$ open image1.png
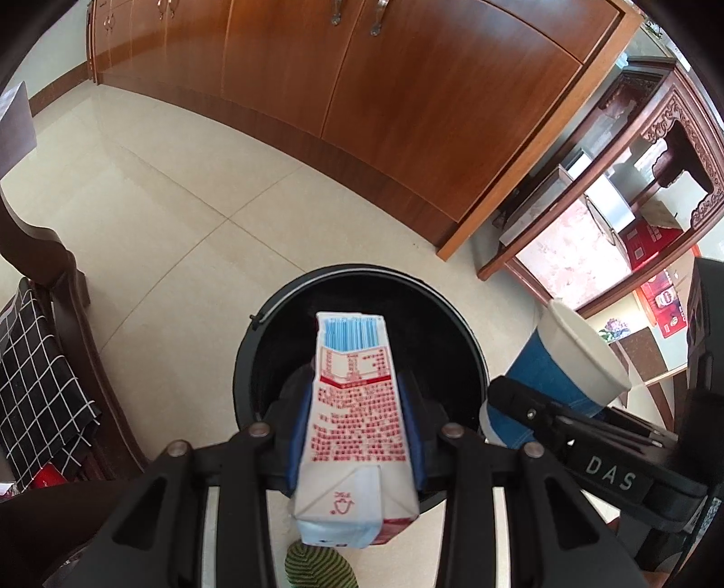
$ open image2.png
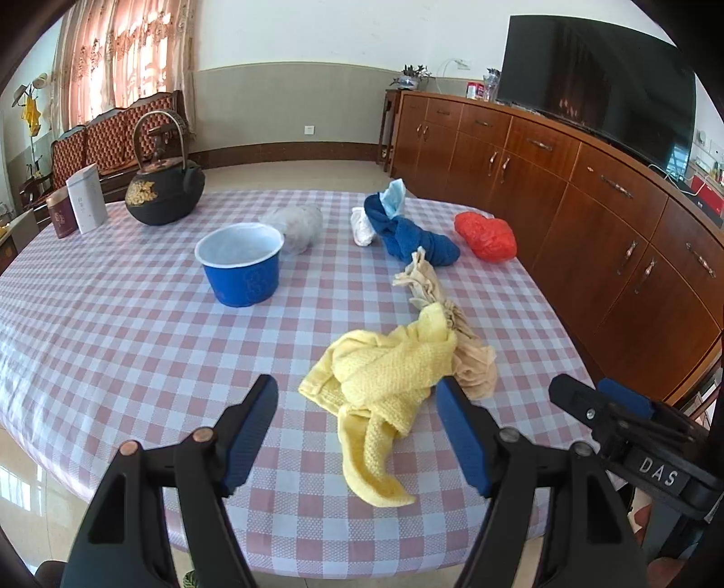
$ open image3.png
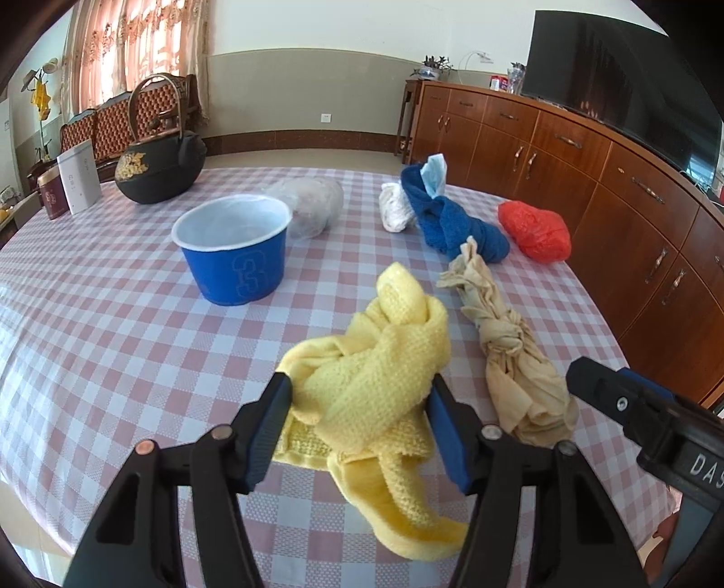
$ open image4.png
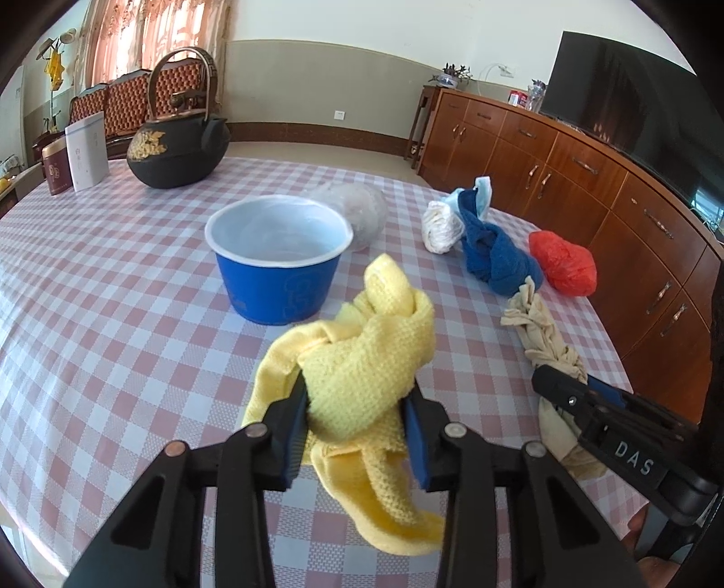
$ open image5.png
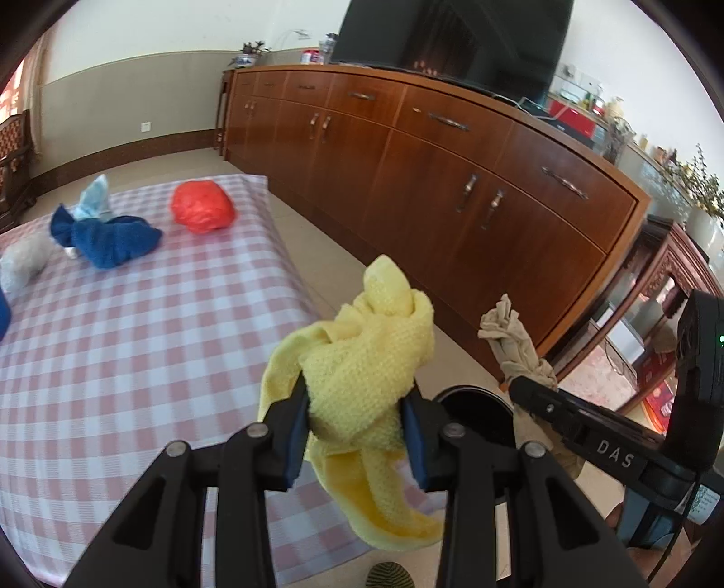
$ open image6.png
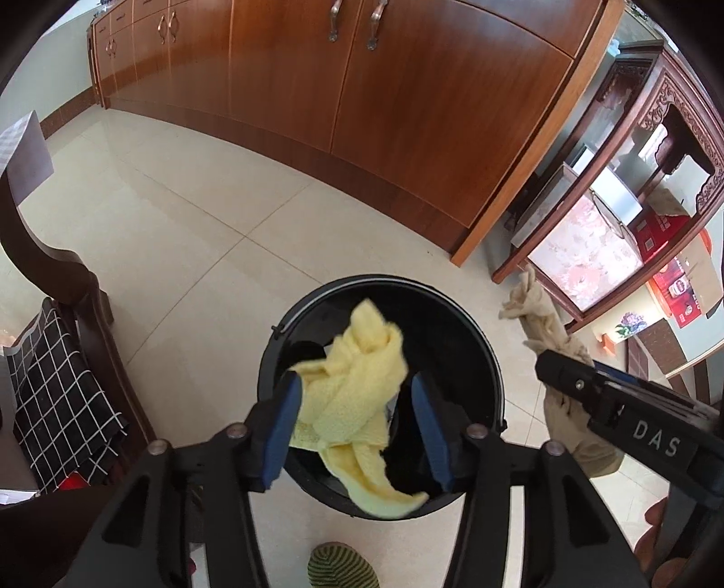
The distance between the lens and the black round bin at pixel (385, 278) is 288 mm.
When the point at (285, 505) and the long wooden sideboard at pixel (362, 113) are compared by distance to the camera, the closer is the point at (285, 505).
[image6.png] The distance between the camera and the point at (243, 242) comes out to 571 mm.
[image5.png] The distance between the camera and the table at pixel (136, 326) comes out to 171 mm.
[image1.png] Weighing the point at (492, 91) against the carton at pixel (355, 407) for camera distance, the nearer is the carton at pixel (355, 407).
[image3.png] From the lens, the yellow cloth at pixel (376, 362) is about 101 mm away.
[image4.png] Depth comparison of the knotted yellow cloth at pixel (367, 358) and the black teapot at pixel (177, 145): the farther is the black teapot.
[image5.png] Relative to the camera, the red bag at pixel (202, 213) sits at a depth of 237 mm.
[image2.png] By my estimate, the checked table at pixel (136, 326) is 212 mm from the camera.
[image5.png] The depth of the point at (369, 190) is 966 mm.
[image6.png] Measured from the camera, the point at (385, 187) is 622 mm away.
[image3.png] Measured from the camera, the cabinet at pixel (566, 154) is 685 mm away.
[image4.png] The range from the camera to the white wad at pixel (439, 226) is 227 mm.
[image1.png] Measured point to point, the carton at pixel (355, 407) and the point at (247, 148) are 797 mm apart.
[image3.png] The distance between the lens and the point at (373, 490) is 91 mm.
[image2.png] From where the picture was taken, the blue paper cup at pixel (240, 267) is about 212 mm away.
